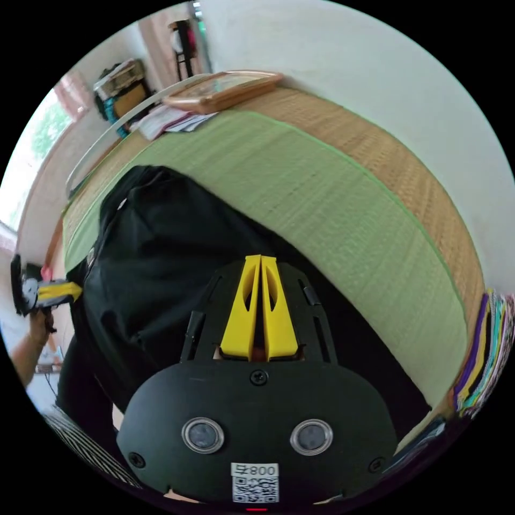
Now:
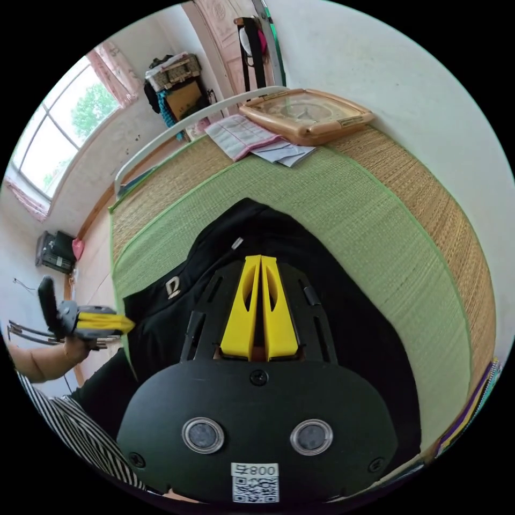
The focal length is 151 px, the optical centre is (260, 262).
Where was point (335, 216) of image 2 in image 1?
[221, 154]
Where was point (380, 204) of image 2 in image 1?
[271, 134]
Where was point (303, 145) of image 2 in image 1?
[209, 113]
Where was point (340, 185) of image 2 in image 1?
[232, 131]
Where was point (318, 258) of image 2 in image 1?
[193, 184]
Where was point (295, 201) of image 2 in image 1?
[189, 153]
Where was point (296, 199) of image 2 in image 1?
[190, 152]
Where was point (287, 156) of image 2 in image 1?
[191, 124]
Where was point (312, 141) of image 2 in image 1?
[215, 108]
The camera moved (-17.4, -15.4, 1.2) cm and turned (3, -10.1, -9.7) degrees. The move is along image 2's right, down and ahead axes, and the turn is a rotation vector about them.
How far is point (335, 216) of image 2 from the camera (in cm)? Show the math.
In image 1: (221, 154)
Lens distortion: too large to triangulate
Estimated depth: about 32.4 cm
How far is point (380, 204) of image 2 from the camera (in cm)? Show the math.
In image 1: (271, 134)
Lens distortion: too large to triangulate
Estimated depth: about 30.5 cm
